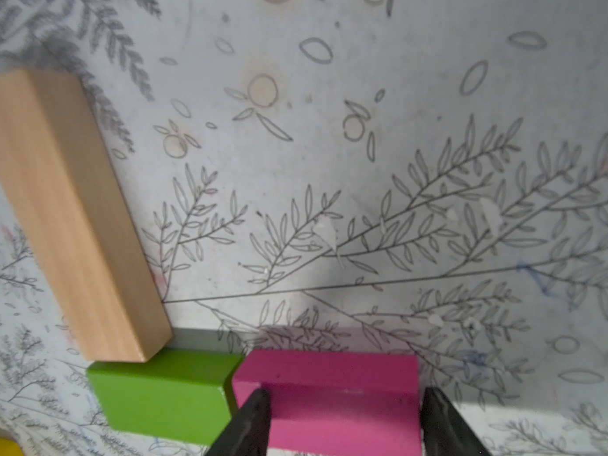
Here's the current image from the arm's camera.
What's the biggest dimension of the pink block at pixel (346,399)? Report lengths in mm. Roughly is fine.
53 mm
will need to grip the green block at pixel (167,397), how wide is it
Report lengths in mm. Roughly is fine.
32 mm
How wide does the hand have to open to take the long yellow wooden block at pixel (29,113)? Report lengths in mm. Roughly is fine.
33 mm
